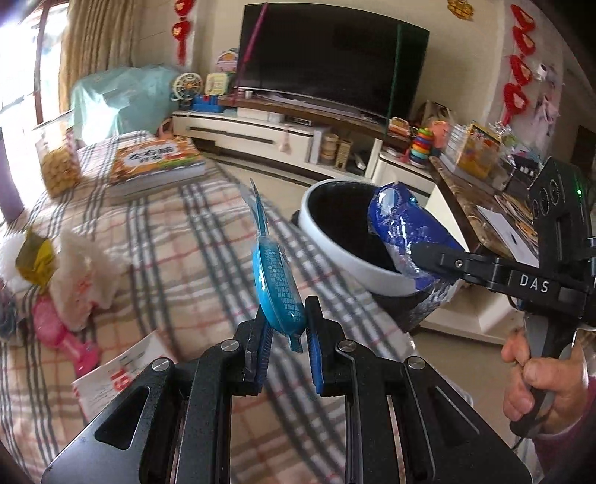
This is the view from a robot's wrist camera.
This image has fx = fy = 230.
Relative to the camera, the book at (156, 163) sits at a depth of 12.3 in.
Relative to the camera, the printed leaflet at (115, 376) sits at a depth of 3.9 in.
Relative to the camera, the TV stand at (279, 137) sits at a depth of 51.9 in.
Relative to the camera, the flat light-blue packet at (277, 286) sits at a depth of 3.7 in.
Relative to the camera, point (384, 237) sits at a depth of 7.2 in.
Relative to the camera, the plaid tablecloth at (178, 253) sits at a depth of 8.3 in.
